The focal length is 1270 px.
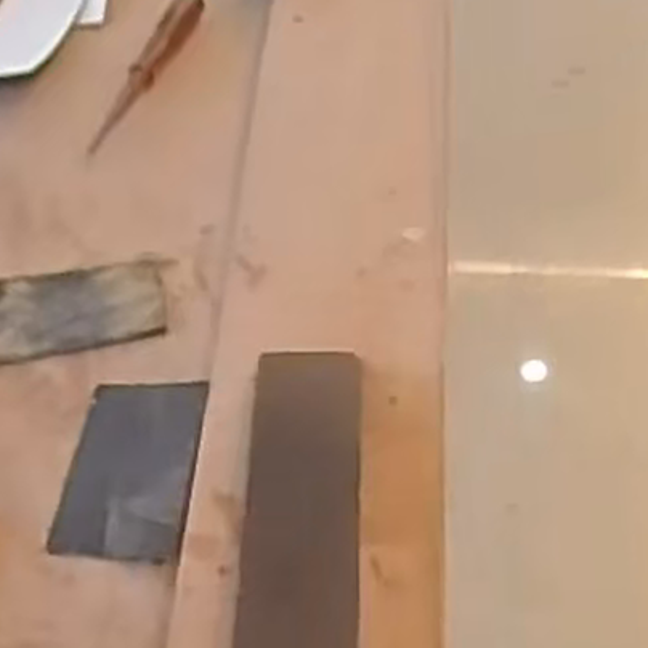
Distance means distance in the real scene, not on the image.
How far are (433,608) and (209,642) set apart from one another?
0.119 metres

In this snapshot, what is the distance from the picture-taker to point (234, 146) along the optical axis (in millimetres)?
941

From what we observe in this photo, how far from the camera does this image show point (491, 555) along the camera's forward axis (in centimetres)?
180.5

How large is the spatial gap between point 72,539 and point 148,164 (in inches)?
12.61

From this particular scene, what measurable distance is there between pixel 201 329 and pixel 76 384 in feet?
0.284

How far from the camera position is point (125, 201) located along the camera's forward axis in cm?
90.8

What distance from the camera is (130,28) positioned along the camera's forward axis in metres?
1.044

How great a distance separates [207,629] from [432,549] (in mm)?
132

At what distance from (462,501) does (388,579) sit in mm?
1162

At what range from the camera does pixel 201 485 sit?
0.723 metres

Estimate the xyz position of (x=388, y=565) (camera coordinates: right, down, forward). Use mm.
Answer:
(35, 130, 685)

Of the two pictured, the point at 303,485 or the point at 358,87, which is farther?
the point at 358,87

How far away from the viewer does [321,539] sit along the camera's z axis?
0.669 m

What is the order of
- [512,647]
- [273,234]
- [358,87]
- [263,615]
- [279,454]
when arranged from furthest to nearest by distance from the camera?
[512,647] > [358,87] > [273,234] > [279,454] > [263,615]

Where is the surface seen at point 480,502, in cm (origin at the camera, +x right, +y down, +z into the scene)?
(22.4, 25.6, 182.2)

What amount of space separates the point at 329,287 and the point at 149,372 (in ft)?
0.432

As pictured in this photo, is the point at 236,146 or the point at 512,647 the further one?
the point at 512,647

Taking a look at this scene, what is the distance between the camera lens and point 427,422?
30.07 inches

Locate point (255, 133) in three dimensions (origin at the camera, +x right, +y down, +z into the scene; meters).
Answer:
(-0.051, -0.142, 0.949)

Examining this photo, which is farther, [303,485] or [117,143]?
[117,143]

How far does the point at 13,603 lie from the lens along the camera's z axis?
698 mm

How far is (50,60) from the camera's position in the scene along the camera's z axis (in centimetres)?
100.8

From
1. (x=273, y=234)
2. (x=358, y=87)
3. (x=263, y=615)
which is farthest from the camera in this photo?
(x=358, y=87)
